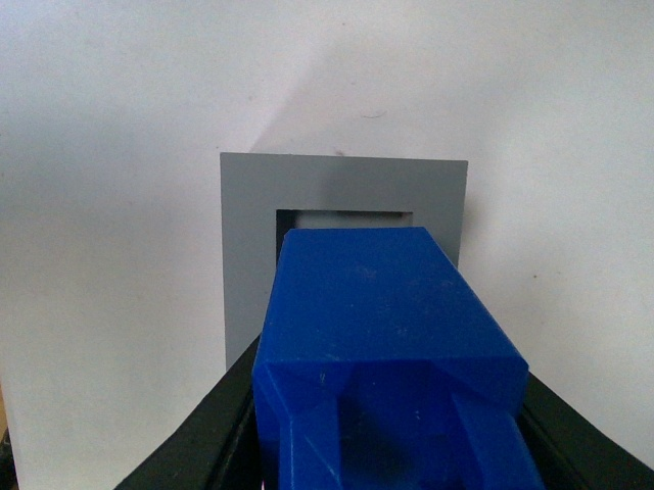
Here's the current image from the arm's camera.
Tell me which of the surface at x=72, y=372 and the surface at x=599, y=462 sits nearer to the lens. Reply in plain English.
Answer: For the surface at x=72, y=372 versus the surface at x=599, y=462, closer to the camera is the surface at x=599, y=462.
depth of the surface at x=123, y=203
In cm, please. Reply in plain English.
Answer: The depth of the surface at x=123, y=203 is 21.6cm.
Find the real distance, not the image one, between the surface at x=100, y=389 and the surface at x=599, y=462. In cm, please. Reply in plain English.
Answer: A string stretched from the surface at x=100, y=389 to the surface at x=599, y=462 would measure 24.8cm.
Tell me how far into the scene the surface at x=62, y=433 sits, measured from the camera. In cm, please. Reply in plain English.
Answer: The camera sees the surface at x=62, y=433 at a depth of 23.5cm.
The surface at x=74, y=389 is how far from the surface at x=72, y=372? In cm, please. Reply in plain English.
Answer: The distance of the surface at x=72, y=372 from the surface at x=74, y=389 is about 1.1cm.
